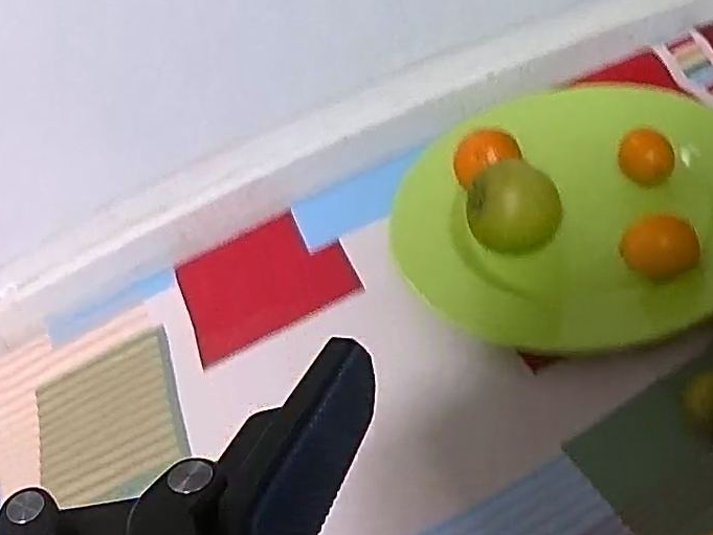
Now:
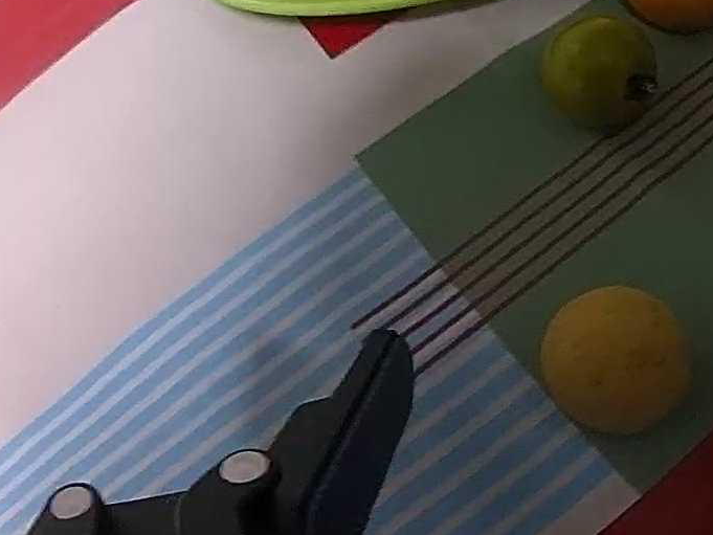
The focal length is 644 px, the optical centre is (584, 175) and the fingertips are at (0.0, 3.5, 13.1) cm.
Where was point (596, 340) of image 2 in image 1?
out of view
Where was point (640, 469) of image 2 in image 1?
out of view
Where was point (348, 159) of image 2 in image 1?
[555, 447]
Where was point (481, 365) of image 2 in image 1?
out of view
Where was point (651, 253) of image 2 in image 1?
out of view
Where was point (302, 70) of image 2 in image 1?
[511, 378]
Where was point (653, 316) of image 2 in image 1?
out of view
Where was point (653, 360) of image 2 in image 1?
out of view
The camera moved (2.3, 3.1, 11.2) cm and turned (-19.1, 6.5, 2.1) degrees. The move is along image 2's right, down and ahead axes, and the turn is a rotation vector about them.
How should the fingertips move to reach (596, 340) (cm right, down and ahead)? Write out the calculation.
Same point in image 1: out of view, so can't triangulate
Depth by eye ≈ 11.5 cm
Right of the camera = (x − centre x) × depth ÷ focal length = (596 − 584) × 11.5 ÷ 644 = 0.2 cm
Down from the camera = (y − centre y) × depth ÷ focal length = (340 − 175) × 11.5 ÷ 644 = 2.9 cm
From the fingertips = (right, down, depth) − fingertips = (0.2, 2.9, 11.5) − (0.0, 3.5, 13.1) = (0.2, -0.6, -1.6) cm
Would the fingertips close on that exact spot? yes
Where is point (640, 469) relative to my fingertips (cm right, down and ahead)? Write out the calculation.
Same point in image 1: out of view, so can't triangulate
Depth by eye ≈ 12.1 cm
Right of the camera ≈ 1.1 cm
Down from the camera ≈ 6.0 cm
From the fingertips = (right, down, depth) − fingertips = (1.1, 6.0, 12.1) − (0.0, 3.5, 13.1) = (1.1, 2.5, -1.0) cm
Would the fingertips close on that exact spot? no
